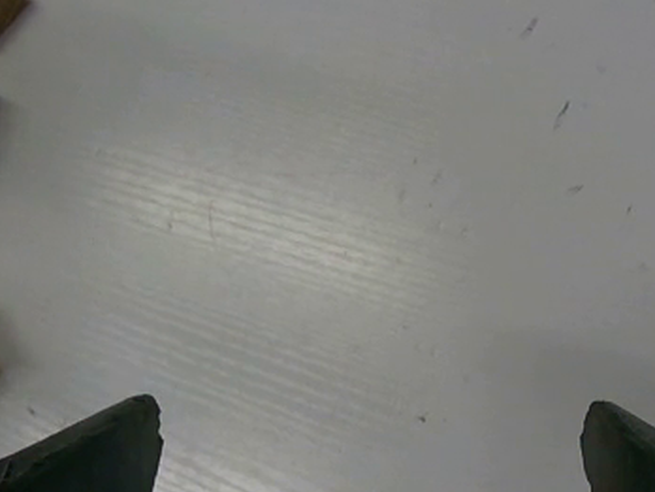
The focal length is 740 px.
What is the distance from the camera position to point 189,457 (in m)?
0.28

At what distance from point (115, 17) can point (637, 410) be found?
266 mm

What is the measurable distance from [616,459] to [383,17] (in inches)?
8.65

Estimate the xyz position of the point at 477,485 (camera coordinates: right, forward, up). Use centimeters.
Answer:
(5.2, 24.8, -8.3)

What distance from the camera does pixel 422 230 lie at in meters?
0.27

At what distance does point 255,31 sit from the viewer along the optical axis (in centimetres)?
31.5

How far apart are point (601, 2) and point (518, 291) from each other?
0.364 ft

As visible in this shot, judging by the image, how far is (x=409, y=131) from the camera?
0.28 meters

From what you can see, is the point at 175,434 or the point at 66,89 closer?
the point at 175,434

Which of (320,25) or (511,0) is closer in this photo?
(511,0)

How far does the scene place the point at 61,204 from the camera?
1.067 ft

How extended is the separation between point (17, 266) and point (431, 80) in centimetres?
18.9

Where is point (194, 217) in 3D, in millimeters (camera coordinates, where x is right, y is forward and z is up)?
(-52, 305, 11)

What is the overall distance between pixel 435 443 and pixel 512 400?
3.1cm

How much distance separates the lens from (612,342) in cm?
24.5

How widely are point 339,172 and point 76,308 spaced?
0.402 ft

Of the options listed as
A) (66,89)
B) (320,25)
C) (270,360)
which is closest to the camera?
(270,360)

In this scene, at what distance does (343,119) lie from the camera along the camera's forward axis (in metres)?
0.29

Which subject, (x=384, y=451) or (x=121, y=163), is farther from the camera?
(x=121, y=163)

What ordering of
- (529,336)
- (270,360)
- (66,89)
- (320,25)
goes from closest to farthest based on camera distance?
(529,336) → (270,360) → (320,25) → (66,89)

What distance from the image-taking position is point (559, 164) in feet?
0.87

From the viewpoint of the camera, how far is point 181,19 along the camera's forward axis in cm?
32.6

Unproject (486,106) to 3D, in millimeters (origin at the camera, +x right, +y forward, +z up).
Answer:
(59, 278, 51)
